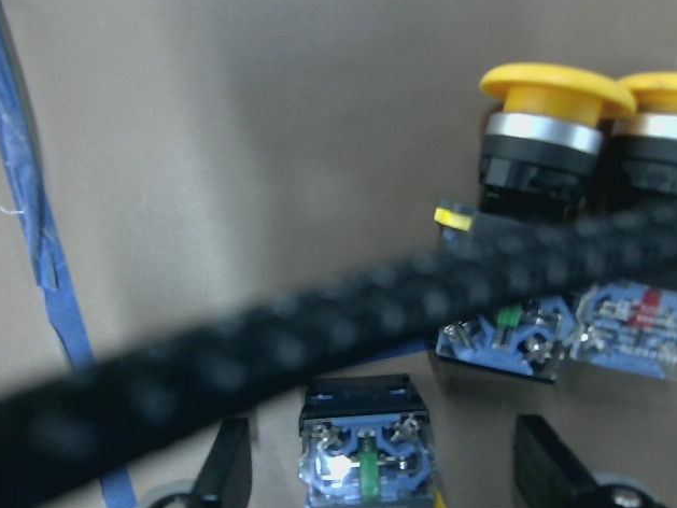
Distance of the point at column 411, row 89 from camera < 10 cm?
no

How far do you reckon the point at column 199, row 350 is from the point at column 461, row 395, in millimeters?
Close to 88 mm.

